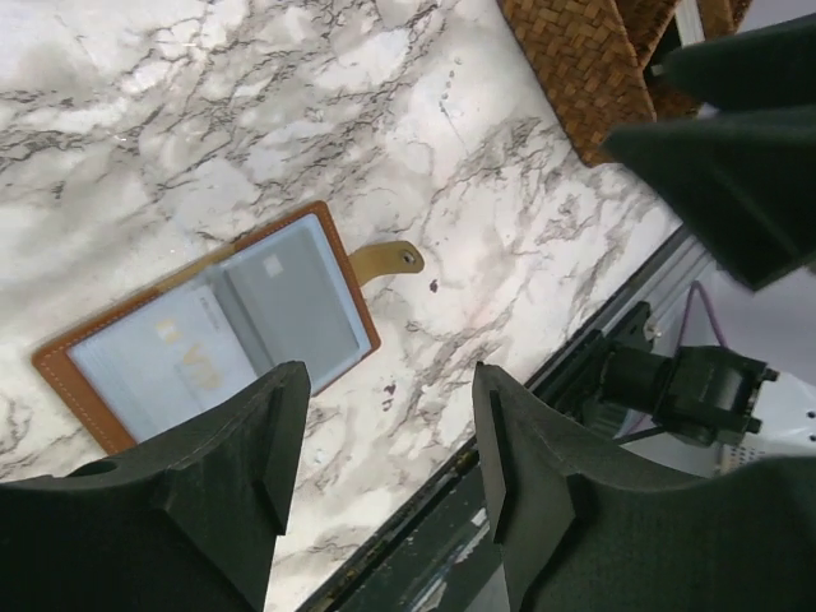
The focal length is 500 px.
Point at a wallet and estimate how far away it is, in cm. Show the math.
Pixel: (273, 298)
Opposite edges: (82, 420), (411, 243)
Size in the image = sqrt((411 - 82)^2 + (420 - 243)^2) = 374 px
Real size ≈ 18.6 cm
Depth = focal length * real size / size in the image = 500 * 18.6 / 374 = 24.9 cm
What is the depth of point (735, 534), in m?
0.04
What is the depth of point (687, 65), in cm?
21.8
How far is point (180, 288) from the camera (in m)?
0.24
